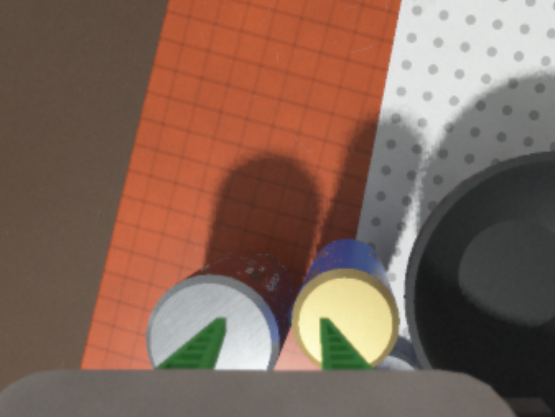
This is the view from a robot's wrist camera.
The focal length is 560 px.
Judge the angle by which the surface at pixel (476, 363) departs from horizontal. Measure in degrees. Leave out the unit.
52
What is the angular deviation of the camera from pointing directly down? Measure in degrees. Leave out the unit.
8
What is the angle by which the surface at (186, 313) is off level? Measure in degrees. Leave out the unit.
0
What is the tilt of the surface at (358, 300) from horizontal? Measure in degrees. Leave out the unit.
0
